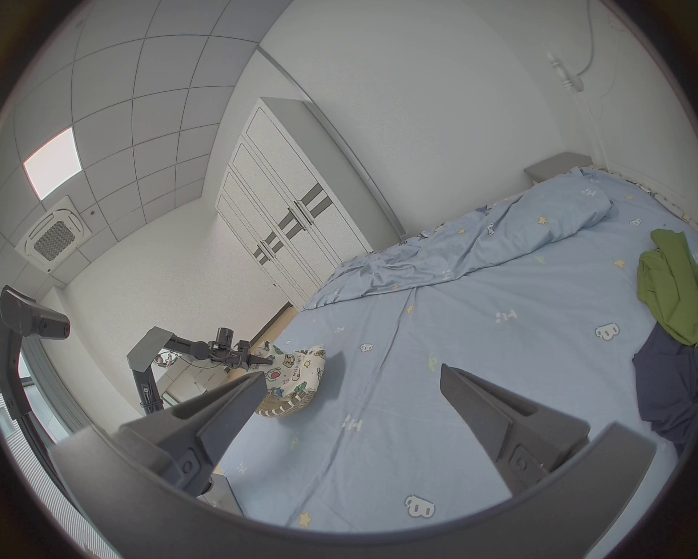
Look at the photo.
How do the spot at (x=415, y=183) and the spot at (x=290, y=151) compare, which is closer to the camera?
The spot at (x=290, y=151).
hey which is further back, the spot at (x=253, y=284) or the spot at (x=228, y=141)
The spot at (x=253, y=284).
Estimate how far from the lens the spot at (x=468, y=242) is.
0.61 meters.
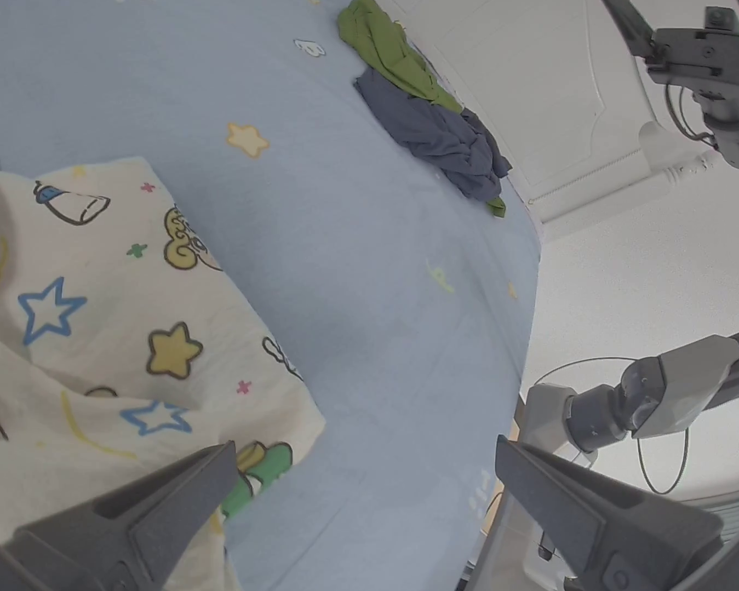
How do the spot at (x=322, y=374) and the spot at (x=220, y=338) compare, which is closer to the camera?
The spot at (x=220, y=338).
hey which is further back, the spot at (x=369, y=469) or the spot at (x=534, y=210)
The spot at (x=534, y=210).
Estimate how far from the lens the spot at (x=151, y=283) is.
0.10 meters.
